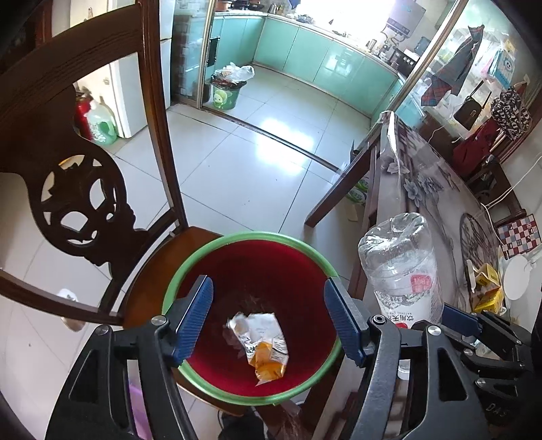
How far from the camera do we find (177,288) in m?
0.23

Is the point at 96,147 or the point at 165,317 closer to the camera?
the point at 165,317

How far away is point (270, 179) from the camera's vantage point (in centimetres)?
121.0

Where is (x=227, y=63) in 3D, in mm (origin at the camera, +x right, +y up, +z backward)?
(-409, 1625, -1646)

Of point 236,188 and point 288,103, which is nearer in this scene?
point 236,188

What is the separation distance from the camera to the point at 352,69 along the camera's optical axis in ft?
5.73

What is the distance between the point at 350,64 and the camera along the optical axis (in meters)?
1.70

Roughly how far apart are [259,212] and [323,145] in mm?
858

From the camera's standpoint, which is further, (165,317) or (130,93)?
(130,93)

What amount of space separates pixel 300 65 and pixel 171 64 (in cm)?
155.2

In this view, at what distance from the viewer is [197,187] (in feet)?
3.49

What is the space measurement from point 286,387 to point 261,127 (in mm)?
1533

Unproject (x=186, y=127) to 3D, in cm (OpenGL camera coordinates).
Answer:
(-55.9, 66.5, -126.4)

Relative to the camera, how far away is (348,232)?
3.849ft

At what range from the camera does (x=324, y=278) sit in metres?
0.28

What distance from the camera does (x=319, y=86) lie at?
2091mm

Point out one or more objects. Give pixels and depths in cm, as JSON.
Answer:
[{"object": "green kitchen bin", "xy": [225, 91], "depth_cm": 129.7}, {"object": "bottle", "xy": [400, 264], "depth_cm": 10.4}]
